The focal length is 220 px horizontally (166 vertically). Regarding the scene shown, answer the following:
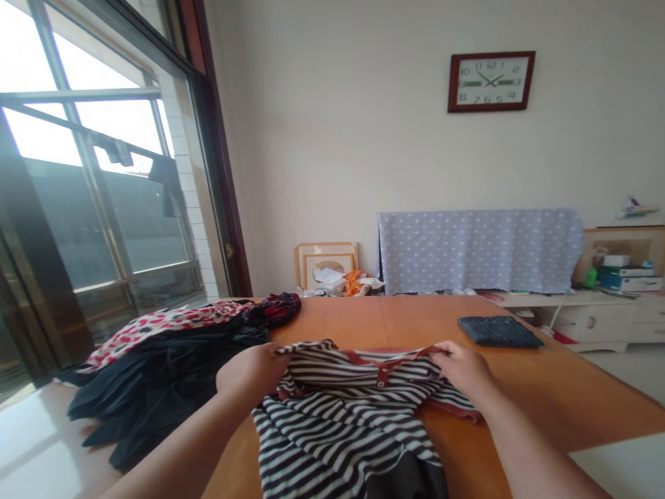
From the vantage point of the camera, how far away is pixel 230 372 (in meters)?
0.333

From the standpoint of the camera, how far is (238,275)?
1682 millimetres

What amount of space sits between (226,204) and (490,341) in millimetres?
1614

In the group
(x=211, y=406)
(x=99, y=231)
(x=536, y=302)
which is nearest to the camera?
(x=211, y=406)

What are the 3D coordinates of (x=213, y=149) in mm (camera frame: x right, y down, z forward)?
(-686, -767, 1409)

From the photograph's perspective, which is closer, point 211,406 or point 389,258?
point 211,406

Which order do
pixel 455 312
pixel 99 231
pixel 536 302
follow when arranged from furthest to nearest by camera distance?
pixel 99 231, pixel 536 302, pixel 455 312

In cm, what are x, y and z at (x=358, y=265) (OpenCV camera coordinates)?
(20.8, 17.0, 169.3)

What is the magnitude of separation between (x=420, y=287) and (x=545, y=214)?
1.035m

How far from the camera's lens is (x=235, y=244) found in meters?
1.605

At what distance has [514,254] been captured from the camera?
1.385 m

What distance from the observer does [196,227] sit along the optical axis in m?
1.639

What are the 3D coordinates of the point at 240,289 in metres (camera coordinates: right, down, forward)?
(-0.660, 0.391, 1.672)

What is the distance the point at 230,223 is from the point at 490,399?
1629mm

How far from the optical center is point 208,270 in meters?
1.722

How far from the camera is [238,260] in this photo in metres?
1.668

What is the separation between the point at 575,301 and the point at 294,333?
6.033 ft

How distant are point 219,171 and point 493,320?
1697mm

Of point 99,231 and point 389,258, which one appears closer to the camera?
point 389,258

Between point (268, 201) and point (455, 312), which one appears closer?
point (455, 312)

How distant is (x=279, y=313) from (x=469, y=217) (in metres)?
1.356

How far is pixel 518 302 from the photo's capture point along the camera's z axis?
131.9 cm

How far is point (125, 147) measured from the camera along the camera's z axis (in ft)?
6.450
